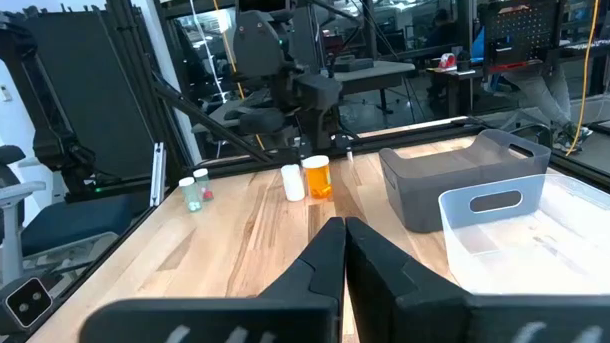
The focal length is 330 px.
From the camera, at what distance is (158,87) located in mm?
714

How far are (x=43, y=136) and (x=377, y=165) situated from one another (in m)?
0.732

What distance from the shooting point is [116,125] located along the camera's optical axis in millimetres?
2770

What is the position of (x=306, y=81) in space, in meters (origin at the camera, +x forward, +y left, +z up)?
(0.482, -0.003, 0.134)

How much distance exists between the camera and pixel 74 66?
8.871 feet

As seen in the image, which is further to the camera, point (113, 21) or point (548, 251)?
point (113, 21)

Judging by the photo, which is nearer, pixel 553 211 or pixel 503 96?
pixel 553 211

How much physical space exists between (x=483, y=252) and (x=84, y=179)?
877 mm

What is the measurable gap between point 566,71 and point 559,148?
0.634 m

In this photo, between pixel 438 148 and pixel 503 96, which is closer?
pixel 438 148

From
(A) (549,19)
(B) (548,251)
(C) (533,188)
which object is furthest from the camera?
(A) (549,19)

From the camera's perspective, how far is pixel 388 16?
3365 mm

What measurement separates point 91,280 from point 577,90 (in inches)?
139.60

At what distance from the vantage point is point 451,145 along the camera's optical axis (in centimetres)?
70.4

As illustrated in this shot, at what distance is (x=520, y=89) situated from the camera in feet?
9.694

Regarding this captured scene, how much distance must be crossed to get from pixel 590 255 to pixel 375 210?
259 millimetres

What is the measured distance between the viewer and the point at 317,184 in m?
0.567

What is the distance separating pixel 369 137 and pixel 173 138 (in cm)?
47.2

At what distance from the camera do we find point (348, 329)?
299 millimetres

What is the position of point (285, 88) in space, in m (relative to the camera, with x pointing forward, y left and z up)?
(0.483, 0.028, 0.123)

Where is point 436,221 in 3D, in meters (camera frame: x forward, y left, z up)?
(0.410, -0.170, -0.064)

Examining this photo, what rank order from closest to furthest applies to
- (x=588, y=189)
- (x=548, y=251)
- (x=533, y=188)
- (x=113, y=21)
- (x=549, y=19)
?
(x=548, y=251) < (x=533, y=188) < (x=588, y=189) < (x=113, y=21) < (x=549, y=19)

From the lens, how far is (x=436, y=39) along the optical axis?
11.176 ft
